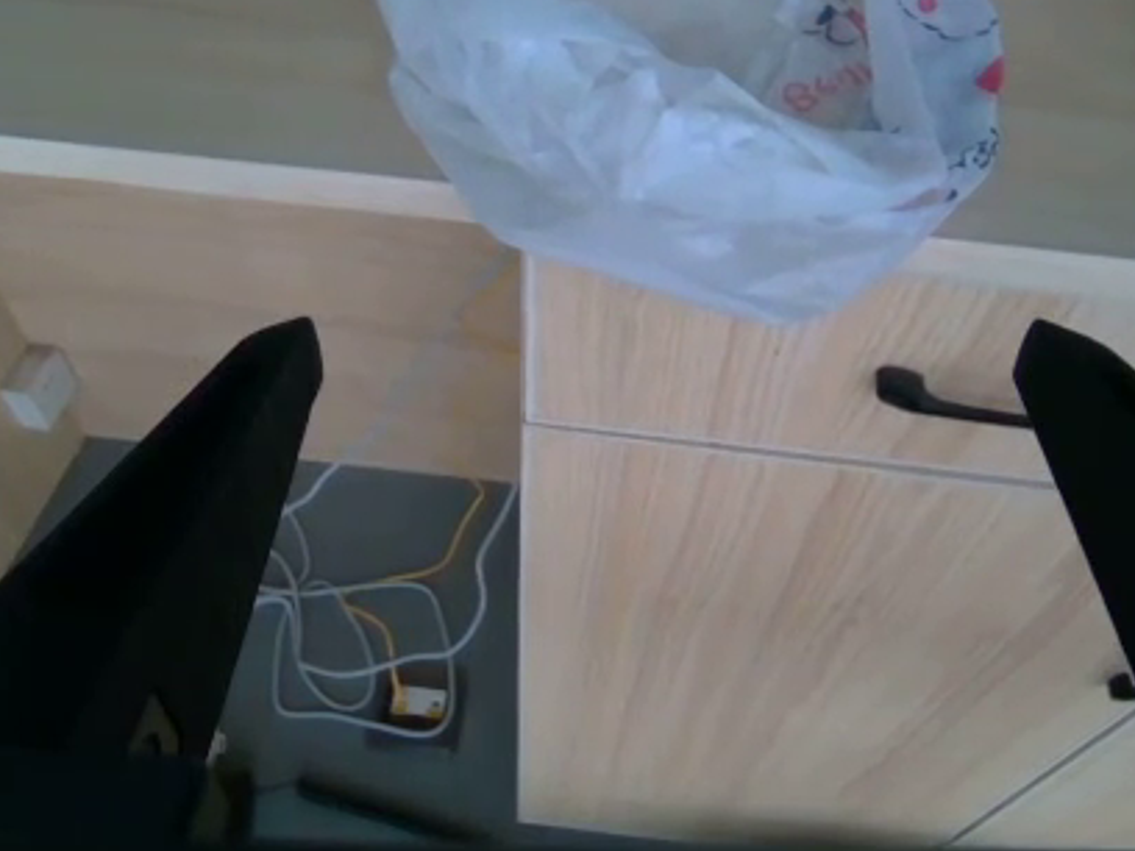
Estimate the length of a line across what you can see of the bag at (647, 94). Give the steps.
Physical size ≈ 24.5 cm
Opposite edges: (396, 94), (994, 94)
Size in pixels = 994 - 396 = 598 px
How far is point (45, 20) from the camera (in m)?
0.418
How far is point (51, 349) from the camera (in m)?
1.197
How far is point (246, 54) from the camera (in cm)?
41.0
